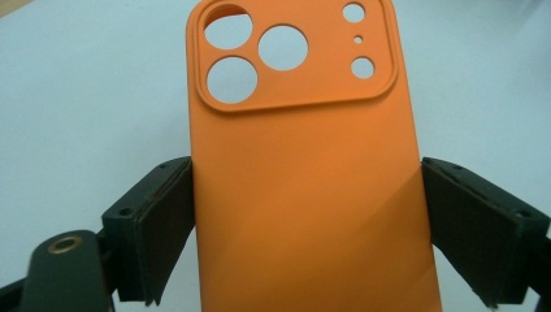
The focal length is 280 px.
Give me the range from the camera to the case @ (306, 195). (in centimeters) Roughly is fine.
The distance between the lens and the case @ (306, 195) is 8 centimetres.
Which is at a greater distance from the camera, the spot at pixel (131, 96) or the spot at pixel (256, 43)?
Seen from the camera, of the spot at pixel (131, 96) and the spot at pixel (256, 43) the further one is the spot at pixel (131, 96).
Of the spot at pixel (508, 35) and the spot at pixel (274, 272), which lies nearer to the camera?
From the camera's viewpoint, the closer of the spot at pixel (508, 35) and the spot at pixel (274, 272) is the spot at pixel (274, 272).
Can you tell how far the spot at pixel (82, 21) is from the camera? (in centimeters) Roughly is fine.
The z-distance from the camera to the spot at pixel (82, 21) is 28 centimetres.
How far apart are the spot at pixel (493, 52) and the case @ (306, 195) in real space, point to point? (in centimeters) Roughly is fine.
The segment joining the spot at pixel (493, 52) and the case @ (306, 195) has a length of 26 centimetres.
what depth is the spot at pixel (256, 246) at
(in centimeters) Roughly is fine.
Relative to the camera, the spot at pixel (256, 246) sits at a depth of 8 centimetres.
How distant is the spot at pixel (256, 43) from the spot at pixel (131, 96)? (in centimeters) Roughly is fine.
distance from the spot at pixel (131, 96) to the spot at pixel (256, 43) is roughly 19 centimetres
Give the depth of the spot at pixel (493, 52) relative to the camera. (in centimeters) Roughly is fine.
The depth at the spot at pixel (493, 52) is 24 centimetres.
